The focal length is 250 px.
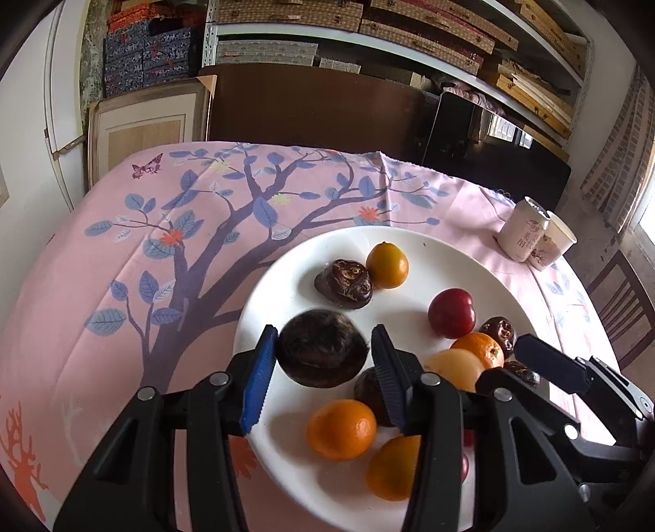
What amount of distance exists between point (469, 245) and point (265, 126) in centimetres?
85.8

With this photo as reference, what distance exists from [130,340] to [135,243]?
4.41 inches

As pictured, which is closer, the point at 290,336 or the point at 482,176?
the point at 290,336

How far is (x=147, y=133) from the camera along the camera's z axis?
0.716 m

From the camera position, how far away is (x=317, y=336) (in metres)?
0.104

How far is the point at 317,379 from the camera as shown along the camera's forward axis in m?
0.105

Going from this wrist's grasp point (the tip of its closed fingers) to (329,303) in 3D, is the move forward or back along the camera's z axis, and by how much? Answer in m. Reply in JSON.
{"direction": "forward", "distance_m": 0.064}

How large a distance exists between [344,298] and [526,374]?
159mm

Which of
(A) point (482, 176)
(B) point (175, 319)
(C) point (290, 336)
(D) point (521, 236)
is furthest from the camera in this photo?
(A) point (482, 176)

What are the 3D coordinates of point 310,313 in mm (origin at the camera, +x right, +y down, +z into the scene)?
(-6, 20, 113)

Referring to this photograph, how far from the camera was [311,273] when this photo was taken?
198 mm

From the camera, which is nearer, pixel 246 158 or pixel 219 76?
pixel 246 158

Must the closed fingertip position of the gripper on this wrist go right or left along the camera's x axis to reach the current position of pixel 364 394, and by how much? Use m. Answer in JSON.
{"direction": "right", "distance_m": 0.024}

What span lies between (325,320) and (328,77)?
96.7cm

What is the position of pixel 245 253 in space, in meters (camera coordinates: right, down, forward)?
(-0.072, -0.014, 0.221)

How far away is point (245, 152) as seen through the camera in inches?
14.02

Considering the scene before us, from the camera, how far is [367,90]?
768 mm

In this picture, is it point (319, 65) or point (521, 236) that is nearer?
point (521, 236)

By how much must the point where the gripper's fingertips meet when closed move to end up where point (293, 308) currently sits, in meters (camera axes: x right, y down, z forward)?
(-0.022, -0.007, 0.050)

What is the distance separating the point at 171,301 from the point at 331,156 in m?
0.335

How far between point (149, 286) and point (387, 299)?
207 millimetres

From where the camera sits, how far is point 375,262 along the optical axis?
200 millimetres

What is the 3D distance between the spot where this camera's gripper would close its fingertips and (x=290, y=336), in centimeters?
2.7

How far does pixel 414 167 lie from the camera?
0.444 meters

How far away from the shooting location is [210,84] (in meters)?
0.667

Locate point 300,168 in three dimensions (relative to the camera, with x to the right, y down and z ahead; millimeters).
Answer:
(-34, -145, 342)

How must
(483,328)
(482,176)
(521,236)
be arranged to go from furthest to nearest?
(482,176) → (521,236) → (483,328)
